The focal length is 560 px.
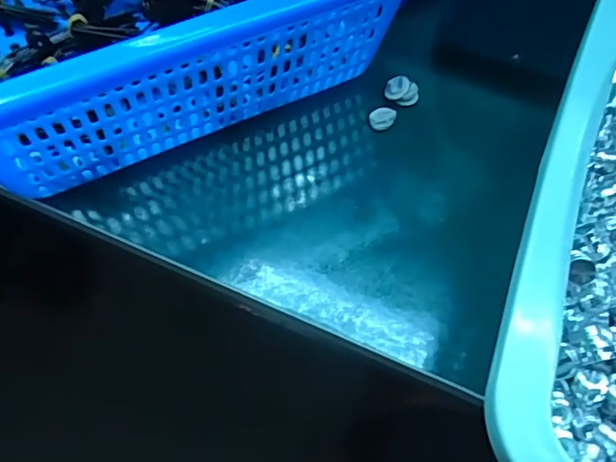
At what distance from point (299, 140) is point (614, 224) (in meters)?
0.224

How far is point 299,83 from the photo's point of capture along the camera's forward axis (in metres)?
0.406

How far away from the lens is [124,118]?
336 millimetres

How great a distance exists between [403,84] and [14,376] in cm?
90.6

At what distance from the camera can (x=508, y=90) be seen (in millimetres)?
439

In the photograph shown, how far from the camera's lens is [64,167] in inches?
14.12

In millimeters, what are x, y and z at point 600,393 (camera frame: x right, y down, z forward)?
(126, 70, 243)

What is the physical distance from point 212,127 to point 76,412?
80.6 centimetres

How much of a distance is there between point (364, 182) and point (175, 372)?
757 millimetres

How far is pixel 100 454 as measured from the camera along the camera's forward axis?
100.4cm

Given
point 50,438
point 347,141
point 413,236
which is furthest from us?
point 50,438

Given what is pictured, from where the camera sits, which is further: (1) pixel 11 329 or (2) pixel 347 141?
(1) pixel 11 329

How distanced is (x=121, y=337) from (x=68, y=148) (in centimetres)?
76.4

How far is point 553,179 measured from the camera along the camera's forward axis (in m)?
0.264

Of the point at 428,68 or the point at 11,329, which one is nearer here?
the point at 428,68

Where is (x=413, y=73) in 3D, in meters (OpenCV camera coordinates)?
(0.083, -0.124, 0.445)

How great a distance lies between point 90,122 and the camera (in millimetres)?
329

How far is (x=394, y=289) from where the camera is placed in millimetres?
365

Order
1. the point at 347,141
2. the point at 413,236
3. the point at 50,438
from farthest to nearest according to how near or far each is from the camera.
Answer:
the point at 50,438, the point at 347,141, the point at 413,236

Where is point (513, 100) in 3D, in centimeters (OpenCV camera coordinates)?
(16.0, -10.2, 43.9)

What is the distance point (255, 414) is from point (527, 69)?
0.796m

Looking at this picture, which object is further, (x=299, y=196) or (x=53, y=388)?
(x=53, y=388)

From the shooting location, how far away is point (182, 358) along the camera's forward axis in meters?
1.051
